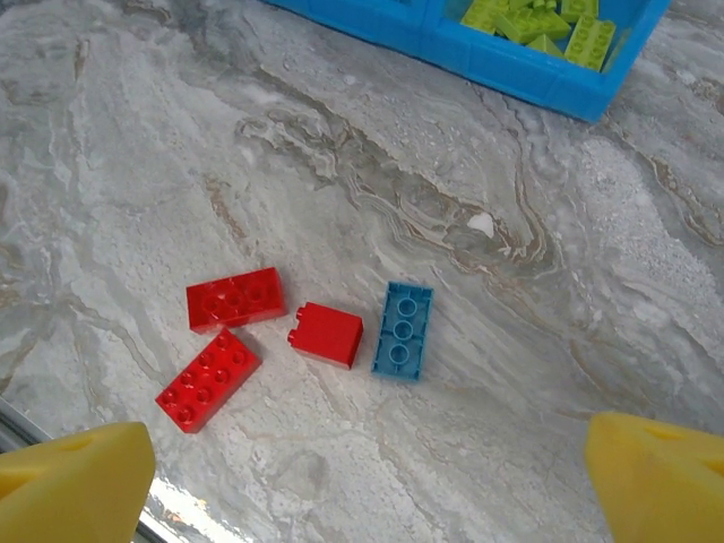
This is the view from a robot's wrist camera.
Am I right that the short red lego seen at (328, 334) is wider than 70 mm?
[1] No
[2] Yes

1

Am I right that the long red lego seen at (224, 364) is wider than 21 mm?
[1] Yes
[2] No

1

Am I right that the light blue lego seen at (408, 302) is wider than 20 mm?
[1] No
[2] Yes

2

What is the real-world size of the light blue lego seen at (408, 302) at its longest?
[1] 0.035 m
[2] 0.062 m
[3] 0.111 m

2

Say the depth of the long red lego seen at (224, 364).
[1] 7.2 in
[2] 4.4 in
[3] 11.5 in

3

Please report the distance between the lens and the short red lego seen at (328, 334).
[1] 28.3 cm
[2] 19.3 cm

1

